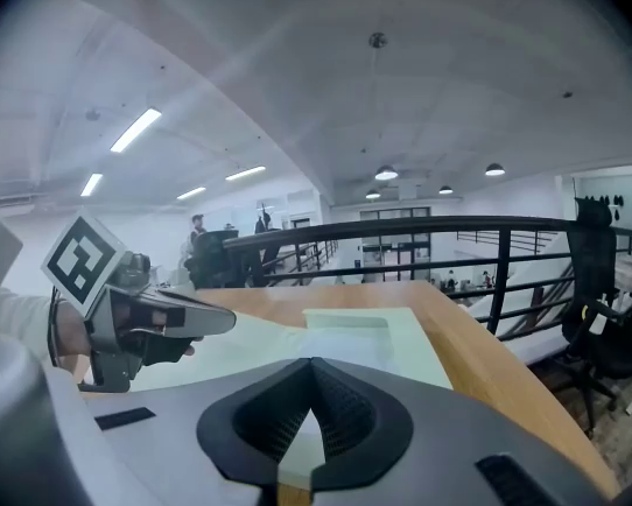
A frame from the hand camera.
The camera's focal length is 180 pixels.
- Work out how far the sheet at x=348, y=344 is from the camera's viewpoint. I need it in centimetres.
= 31.8
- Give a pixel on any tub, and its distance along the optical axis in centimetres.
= Not found
